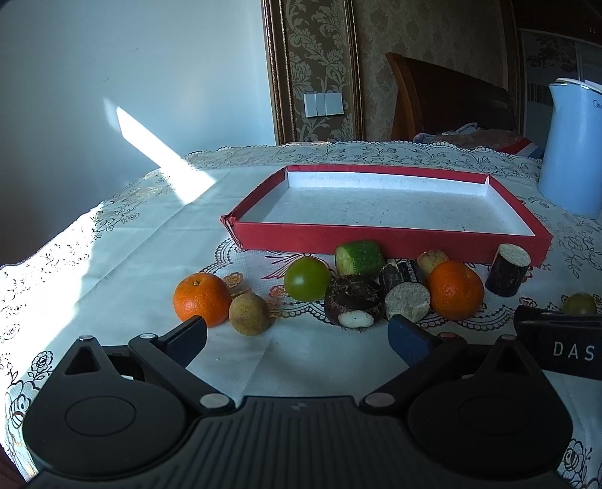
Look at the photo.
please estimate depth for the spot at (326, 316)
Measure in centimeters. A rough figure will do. The spot at (326, 316) sits about 19 cm away.
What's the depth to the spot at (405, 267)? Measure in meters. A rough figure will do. Approximately 0.18 m.
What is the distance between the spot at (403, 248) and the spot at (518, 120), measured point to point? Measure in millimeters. Approximately 3227 mm.
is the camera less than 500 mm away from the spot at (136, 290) yep
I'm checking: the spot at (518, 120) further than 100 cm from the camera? yep
